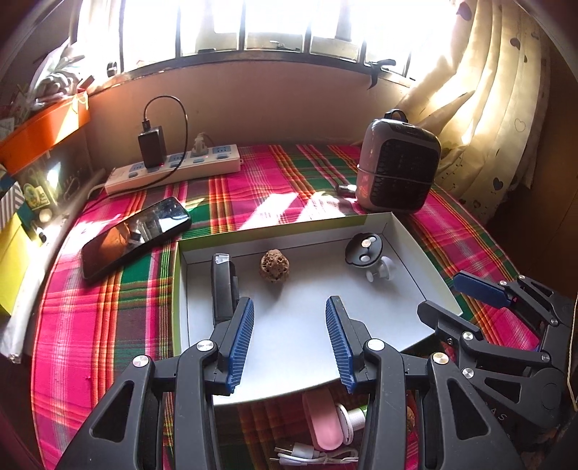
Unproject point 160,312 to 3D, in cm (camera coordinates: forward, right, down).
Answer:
(17.4, -11.8, 6.2)

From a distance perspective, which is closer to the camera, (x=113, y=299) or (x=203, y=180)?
(x=113, y=299)

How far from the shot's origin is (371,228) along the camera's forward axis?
0.829ft

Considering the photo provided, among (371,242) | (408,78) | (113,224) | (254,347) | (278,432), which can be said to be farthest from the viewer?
(408,78)

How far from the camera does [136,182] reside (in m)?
0.298

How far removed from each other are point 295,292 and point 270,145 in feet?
1.195

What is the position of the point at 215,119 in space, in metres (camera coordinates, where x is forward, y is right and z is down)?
(0.408, -0.159, -0.274)

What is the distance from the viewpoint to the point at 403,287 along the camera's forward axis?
0.697 ft

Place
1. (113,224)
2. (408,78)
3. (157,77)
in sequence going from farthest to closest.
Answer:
1. (408,78)
2. (157,77)
3. (113,224)

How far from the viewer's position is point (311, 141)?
1.600ft

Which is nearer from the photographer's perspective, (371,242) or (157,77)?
(371,242)

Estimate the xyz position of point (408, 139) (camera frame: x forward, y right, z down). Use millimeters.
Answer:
(222, 145, -130)

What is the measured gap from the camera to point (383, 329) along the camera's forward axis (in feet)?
0.589

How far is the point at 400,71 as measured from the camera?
39.3 cm

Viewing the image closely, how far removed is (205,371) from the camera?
0.067 meters

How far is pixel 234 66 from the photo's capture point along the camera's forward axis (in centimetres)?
33.6

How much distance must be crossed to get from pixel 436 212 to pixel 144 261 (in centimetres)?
44.8

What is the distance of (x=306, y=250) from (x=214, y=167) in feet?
0.709

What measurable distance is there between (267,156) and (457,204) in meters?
0.411

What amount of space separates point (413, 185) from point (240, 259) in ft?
0.792

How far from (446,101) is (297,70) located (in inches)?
14.35

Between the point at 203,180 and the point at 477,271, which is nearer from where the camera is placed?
the point at 477,271

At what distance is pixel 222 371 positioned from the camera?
69 millimetres
